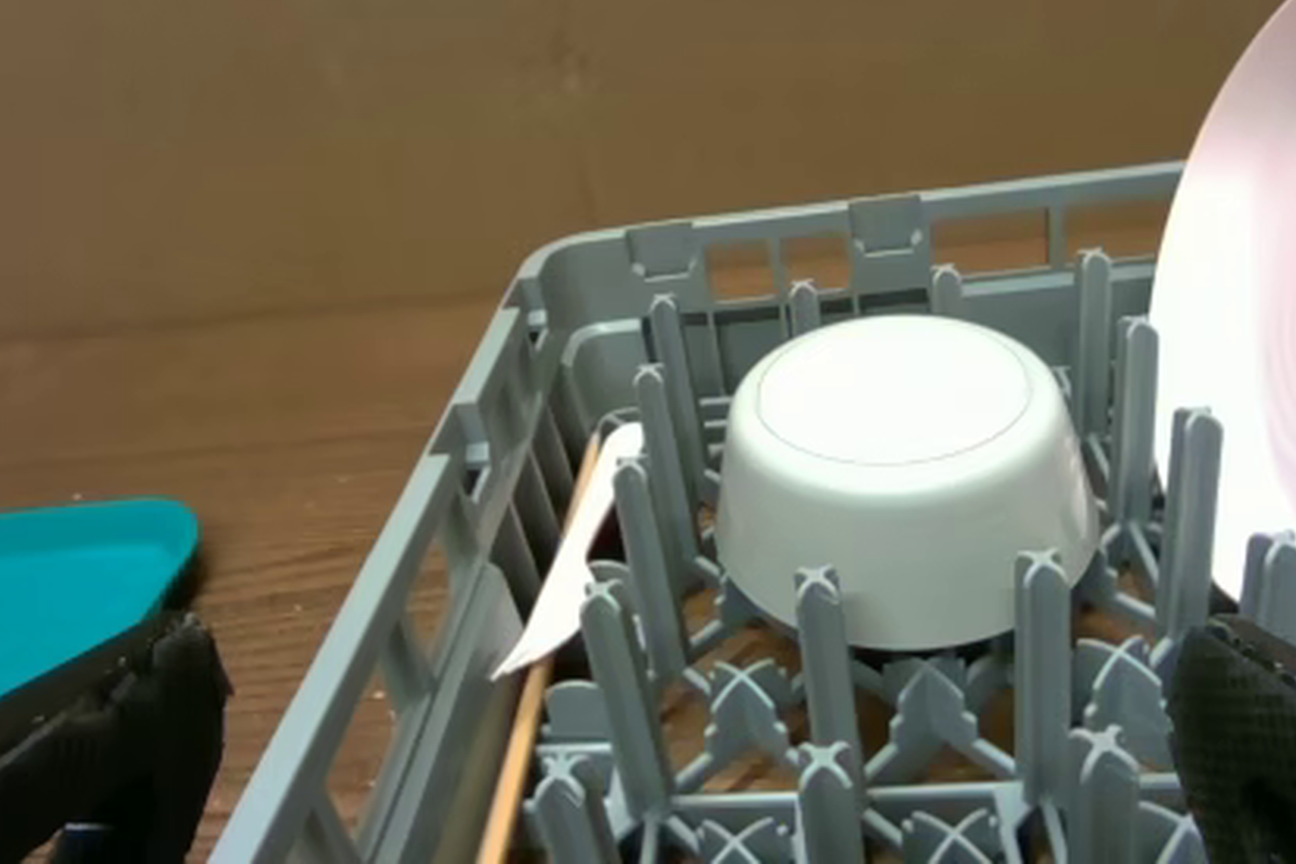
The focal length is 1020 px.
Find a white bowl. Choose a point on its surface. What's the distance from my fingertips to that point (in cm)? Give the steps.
Where the fingertips would meet: at (693, 669), depth ≈ 9.5 cm
White bowl: at (903, 446), depth ≈ 27.4 cm
Ahead = object depth − fingertip depth = 27.4 − 9.5 = 17.9 cm
Right of the fingertips ≈ 5.6 cm
Down from the fingertips ≈ 0.5 cm
Distance = √(ahead² + right² + down²) = √(17.9² + 5.6² + 0.5²) = 18.8 cm
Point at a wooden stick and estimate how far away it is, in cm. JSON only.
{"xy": [505, 802], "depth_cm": 27.5}
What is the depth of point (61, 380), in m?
0.647
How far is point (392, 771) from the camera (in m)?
0.239
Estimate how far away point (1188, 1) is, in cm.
54.0
